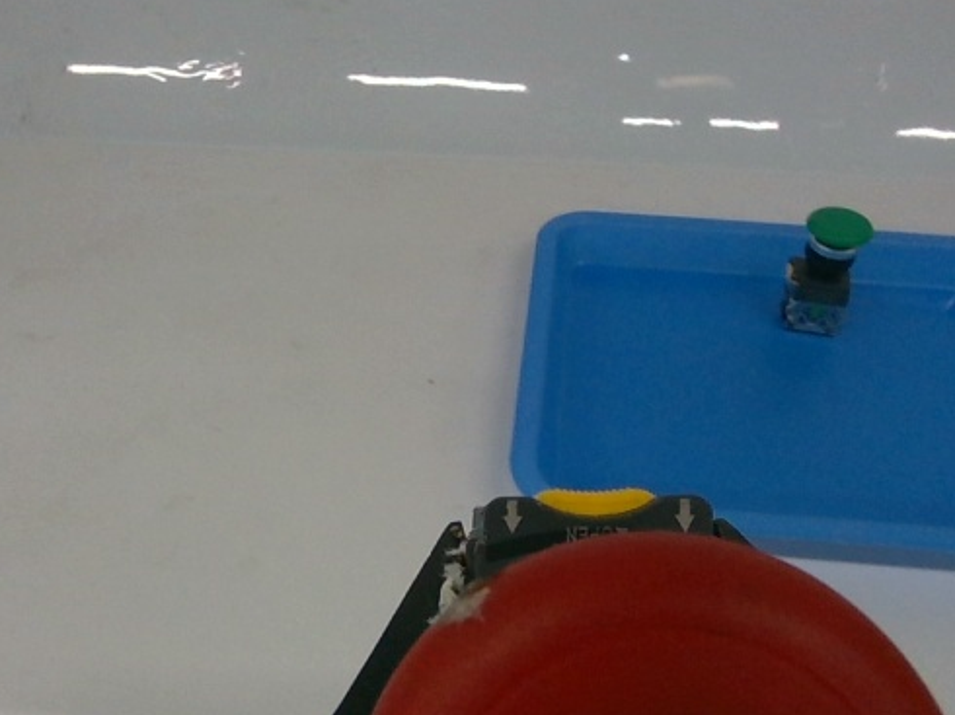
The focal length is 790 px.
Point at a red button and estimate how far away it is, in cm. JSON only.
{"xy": [655, 710], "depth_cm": 6.5}
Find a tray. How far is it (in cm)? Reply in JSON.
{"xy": [655, 398], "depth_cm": 45.9}
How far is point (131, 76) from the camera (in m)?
0.667
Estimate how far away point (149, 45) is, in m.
0.656
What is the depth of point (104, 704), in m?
0.331
